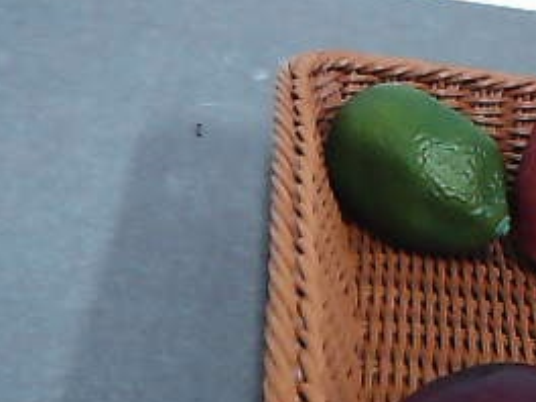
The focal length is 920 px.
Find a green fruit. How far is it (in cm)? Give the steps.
Location: (415, 169)
Edges: (332, 122), (508, 228)
Size in pixels = √((508 − 332)² + (228 − 122)²) = 205 px
Real size ≈ 8.2 cm
Distance = focal length × real size / size in pixels = 920 × 8.2 / 205 = 36.8 cm
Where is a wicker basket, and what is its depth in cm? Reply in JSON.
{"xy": [370, 321], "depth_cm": 33.3}
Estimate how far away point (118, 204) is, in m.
0.39
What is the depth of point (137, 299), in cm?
34.1
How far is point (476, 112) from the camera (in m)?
0.40
